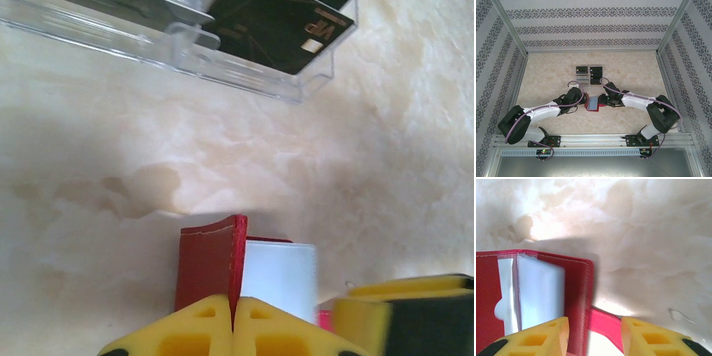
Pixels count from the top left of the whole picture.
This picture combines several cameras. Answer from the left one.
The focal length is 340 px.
> Compute the depth of the spot at pixel (59, 241) in camera coordinates.
roughly 0.142 metres
> Estimate depth: the spot at pixel (316, 211).
roughly 0.234 metres
> Hey, which is nearer the camera, the spot at pixel (53, 56) or the spot at pixel (279, 217)?
the spot at pixel (53, 56)
